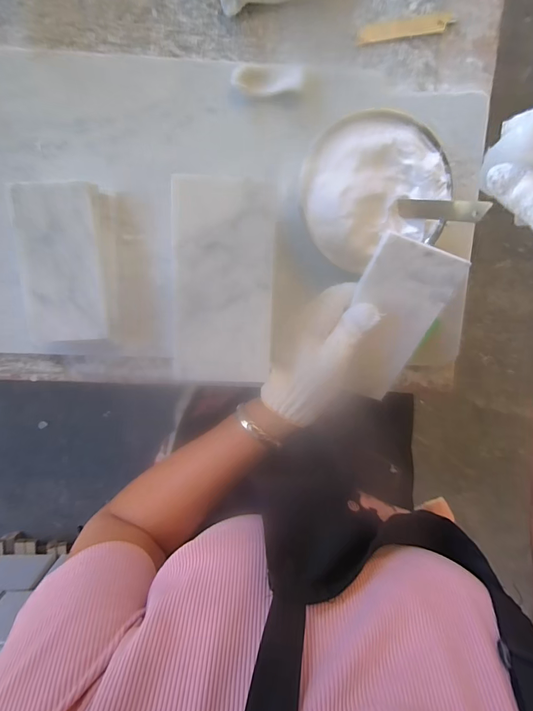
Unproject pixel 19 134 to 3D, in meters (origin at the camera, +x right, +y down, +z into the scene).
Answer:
(-0.250, -0.224, 0.379)

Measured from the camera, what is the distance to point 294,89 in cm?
37.2

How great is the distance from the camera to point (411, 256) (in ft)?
0.984

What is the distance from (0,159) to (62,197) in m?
0.095

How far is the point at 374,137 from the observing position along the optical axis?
0.352 metres

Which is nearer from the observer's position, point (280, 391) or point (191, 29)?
point (280, 391)

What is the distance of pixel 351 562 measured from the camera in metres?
0.255

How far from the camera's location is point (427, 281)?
0.308 metres

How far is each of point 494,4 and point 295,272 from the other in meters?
0.344

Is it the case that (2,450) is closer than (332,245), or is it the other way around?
(332,245)

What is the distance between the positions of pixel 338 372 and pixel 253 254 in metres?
0.125

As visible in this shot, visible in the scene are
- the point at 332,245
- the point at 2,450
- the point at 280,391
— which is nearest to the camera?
the point at 280,391

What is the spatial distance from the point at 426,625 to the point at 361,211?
0.328m

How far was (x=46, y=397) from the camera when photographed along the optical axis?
1.143 m

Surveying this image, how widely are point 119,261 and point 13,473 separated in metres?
1.103

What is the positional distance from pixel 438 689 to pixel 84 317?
38.5cm

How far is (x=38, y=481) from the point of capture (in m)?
1.174

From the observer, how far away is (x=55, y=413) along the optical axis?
3.790 ft

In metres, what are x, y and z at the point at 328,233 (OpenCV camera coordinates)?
(0.060, -0.118, 0.362)

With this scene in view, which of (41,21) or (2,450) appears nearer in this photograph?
(41,21)

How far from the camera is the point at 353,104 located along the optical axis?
0.379 m

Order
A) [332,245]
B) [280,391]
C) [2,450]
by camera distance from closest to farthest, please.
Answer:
[280,391] < [332,245] < [2,450]

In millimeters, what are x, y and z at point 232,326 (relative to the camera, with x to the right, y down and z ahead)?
(-26, -22, 284)
